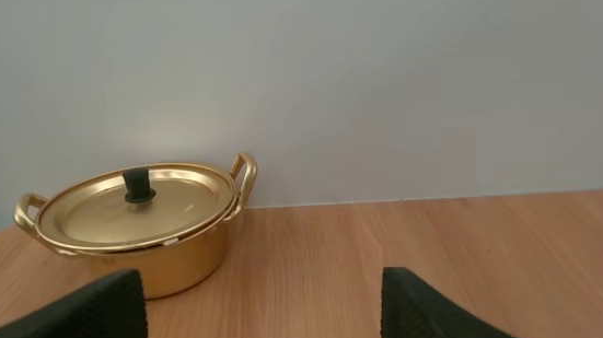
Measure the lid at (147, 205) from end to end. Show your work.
Real span: about 16.9 cm
Endpoints: (36, 228), (236, 188)
Span in the image = sqrt((236 - 36)^2 + (228 - 188)^2) = 204 px
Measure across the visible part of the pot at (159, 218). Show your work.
Real span: about 11.7 cm
Endpoints: (131, 167), (152, 298)
Span in the image = sqrt((152 - 131)^2 + (298 - 167)^2) = 133 px
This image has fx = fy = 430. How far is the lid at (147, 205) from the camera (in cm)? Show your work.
Distance = focal length * real span / span in the image = 430 * 16.9 / 204 = 35.6 cm
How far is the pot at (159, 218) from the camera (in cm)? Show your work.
Distance = focal length * real span / span in the image = 430 * 11.7 / 133 = 37.8 cm
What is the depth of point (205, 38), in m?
0.415
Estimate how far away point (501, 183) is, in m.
0.508
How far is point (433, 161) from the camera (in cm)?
49.0
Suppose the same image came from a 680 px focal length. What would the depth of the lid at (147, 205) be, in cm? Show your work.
Distance = focal length * real span / span in the image = 680 * 16.9 / 204 = 56.3 cm
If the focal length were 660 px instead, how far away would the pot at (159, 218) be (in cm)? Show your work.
Distance = focal length * real span / span in the image = 660 * 11.7 / 133 = 58.1 cm
